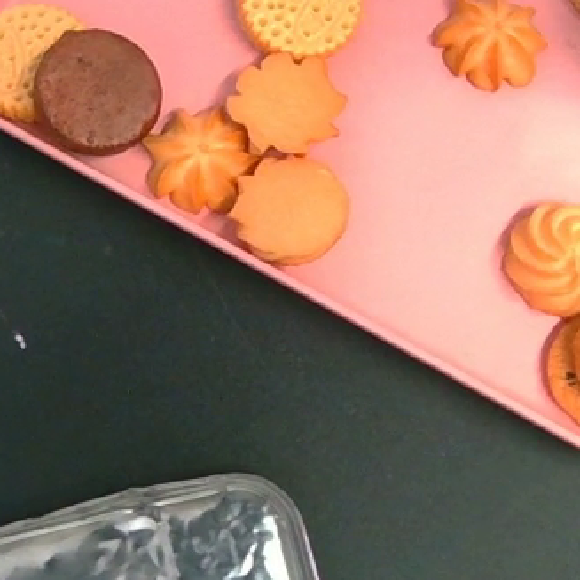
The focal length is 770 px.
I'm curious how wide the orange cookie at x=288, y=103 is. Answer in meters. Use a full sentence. From the image, the width of the orange cookie at x=288, y=103 is estimated at 0.037 meters.
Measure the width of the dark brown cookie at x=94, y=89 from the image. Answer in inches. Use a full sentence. The real width of the dark brown cookie at x=94, y=89 is roughly 1.7 inches.
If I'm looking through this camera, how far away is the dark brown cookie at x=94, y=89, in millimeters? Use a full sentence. From where the picture was taken, the dark brown cookie at x=94, y=89 is about 269 millimeters away.
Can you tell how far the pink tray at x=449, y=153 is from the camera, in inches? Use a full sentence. In this image, the depth of the pink tray at x=449, y=153 is roughly 11.3 inches.
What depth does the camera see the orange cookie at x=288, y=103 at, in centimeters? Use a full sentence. In this image, the depth of the orange cookie at x=288, y=103 is roughly 27.8 centimeters.
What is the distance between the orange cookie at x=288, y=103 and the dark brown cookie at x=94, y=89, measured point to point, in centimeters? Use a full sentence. The real-world distance between the orange cookie at x=288, y=103 and the dark brown cookie at x=94, y=89 is approximately 6.8 centimeters.
